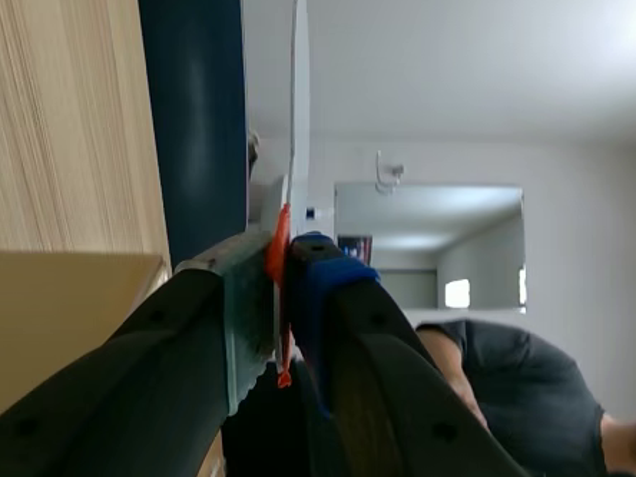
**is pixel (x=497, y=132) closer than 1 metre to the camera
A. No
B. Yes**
A

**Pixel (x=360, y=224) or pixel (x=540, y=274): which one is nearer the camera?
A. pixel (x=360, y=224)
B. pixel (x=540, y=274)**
B

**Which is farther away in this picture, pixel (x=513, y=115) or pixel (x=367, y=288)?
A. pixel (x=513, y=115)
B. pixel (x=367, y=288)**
A

